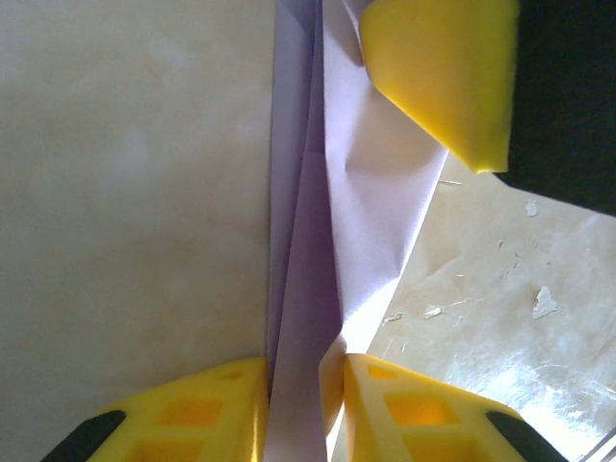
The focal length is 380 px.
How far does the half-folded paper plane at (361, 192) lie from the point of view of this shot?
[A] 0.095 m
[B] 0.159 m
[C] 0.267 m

A

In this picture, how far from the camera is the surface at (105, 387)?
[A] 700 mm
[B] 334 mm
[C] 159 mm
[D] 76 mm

D

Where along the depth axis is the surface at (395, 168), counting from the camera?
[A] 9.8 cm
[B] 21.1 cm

A

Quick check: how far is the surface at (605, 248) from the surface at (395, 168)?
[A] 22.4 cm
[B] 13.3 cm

B

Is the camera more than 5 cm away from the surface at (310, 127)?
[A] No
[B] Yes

B

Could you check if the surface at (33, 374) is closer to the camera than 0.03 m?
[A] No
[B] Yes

A

